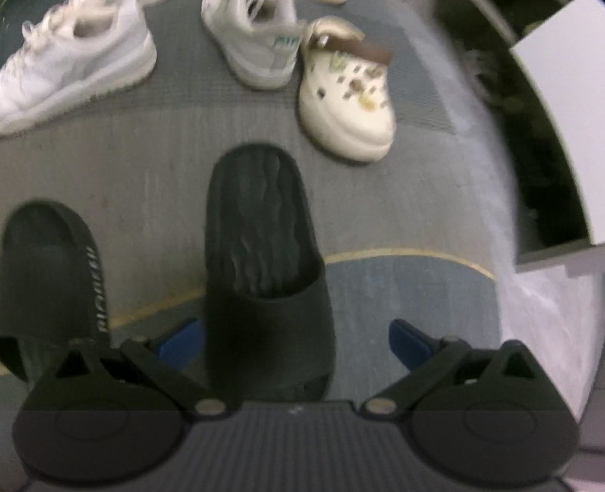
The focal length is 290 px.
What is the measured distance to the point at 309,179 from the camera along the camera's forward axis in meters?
0.33

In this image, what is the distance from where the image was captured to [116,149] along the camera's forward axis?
26.2 cm

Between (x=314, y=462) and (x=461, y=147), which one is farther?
(x=461, y=147)

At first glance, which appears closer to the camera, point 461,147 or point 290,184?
point 290,184

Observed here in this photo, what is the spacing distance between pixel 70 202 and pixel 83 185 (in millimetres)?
23

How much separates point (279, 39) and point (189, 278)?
271 mm

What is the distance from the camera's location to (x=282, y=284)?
26.6 centimetres

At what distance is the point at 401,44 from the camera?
481mm

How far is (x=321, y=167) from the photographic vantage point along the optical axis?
33.8cm

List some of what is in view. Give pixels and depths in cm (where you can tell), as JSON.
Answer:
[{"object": "cream clog", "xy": [348, 95], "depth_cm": 29.6}, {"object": "floor mat", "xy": [144, 182], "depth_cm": 26.7}, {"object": "black slide sandal", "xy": [267, 268], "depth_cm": 26.3}, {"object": "grey-white sneaker", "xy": [258, 40], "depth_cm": 26.4}, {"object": "white sneaker", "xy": [69, 68]}]

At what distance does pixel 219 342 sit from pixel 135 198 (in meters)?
0.17

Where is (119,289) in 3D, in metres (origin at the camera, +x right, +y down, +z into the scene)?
(-0.176, 0.041, 0.238)

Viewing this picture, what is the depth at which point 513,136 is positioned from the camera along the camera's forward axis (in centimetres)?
56.3

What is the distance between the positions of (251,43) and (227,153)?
137 millimetres

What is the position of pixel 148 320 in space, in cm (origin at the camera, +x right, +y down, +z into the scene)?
(-14.6, 7.0, 24.2)

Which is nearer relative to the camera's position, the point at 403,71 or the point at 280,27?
the point at 280,27

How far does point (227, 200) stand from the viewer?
272 mm

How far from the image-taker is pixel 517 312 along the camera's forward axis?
0.43m
